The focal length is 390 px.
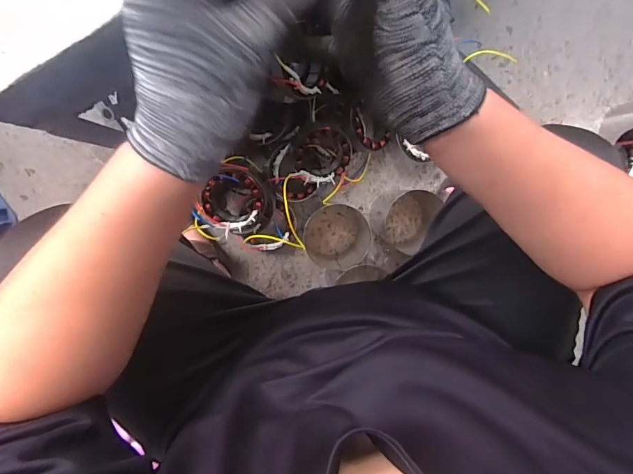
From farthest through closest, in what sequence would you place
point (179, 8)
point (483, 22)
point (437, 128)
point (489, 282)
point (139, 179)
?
point (483, 22)
point (489, 282)
point (437, 128)
point (139, 179)
point (179, 8)

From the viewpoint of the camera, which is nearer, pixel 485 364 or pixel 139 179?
pixel 139 179

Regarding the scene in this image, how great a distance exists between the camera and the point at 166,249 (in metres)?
0.293

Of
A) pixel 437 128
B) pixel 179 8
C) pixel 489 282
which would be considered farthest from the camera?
pixel 489 282

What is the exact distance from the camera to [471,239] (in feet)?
1.496

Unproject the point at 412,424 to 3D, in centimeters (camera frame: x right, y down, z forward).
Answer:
(6.7, 13.1, 27.1)

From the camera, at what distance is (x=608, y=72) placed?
33.44 inches

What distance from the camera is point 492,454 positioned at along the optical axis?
0.743 ft

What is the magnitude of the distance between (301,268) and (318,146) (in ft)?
0.866

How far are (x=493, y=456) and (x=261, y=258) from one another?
67.8 centimetres

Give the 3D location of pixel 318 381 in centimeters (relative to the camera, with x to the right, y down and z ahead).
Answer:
(0.2, 12.3, 33.4)

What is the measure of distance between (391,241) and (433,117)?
61.4cm

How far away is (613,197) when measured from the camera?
11.21 inches

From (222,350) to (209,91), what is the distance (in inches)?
12.39

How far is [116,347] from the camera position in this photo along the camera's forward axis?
305mm

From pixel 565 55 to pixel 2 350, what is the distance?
1054 mm

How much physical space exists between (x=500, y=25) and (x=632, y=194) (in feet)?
2.265

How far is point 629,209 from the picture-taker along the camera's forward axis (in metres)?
0.288

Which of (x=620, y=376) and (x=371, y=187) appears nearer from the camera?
(x=620, y=376)

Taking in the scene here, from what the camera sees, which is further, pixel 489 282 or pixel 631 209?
pixel 489 282

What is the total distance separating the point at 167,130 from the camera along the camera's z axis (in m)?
0.224

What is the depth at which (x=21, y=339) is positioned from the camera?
264mm

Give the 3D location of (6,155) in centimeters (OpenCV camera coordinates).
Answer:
(-60.2, -16.0, 80.1)
